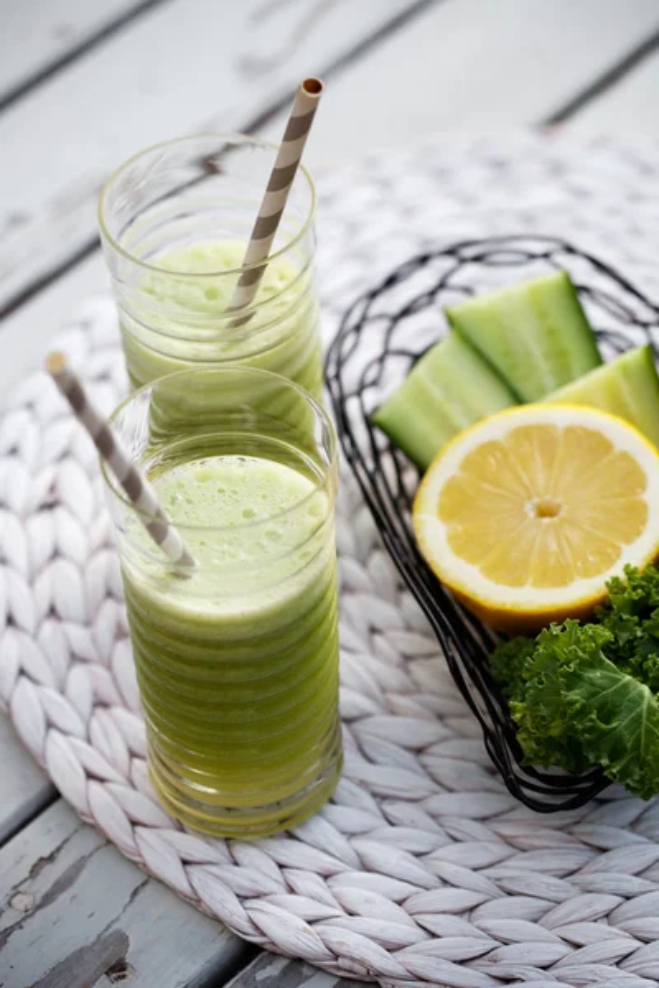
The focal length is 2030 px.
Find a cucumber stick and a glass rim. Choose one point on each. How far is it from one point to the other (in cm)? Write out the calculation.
Cucumber stick: at (531, 335), depth ≈ 71.8 cm
Glass rim: at (241, 526), depth ≈ 53.3 cm
Difference across the image ≈ 11.4 cm
Depth difference = 71.8 − 53.3 = 18.5 cm
Total distance = √(difference across the image² + depth difference²) = √(11.4² + 18.5²) = 21.7 cm
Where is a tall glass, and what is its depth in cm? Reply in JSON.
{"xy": [236, 596], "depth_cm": 56.1}
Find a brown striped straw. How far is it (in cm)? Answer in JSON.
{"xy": [275, 193], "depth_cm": 60.5}
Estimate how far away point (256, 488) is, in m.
0.586
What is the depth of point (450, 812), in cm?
63.1
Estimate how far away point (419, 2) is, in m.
0.958
